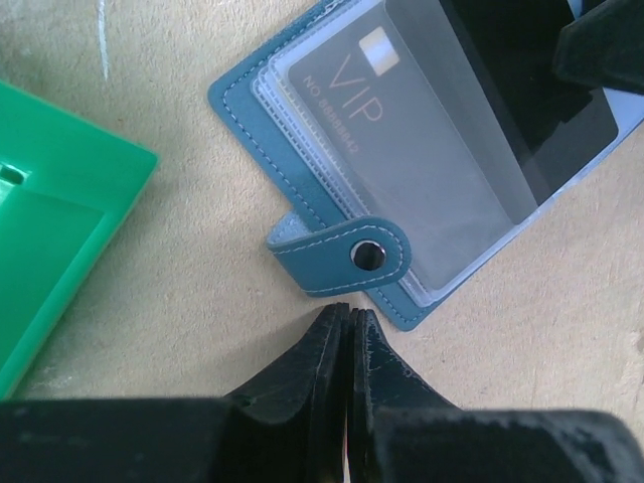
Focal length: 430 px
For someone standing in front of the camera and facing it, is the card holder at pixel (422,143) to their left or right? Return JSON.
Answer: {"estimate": "left"}
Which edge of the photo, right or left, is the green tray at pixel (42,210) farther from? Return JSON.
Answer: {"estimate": "right"}
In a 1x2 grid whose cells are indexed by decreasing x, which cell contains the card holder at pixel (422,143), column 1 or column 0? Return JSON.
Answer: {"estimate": "column 0"}
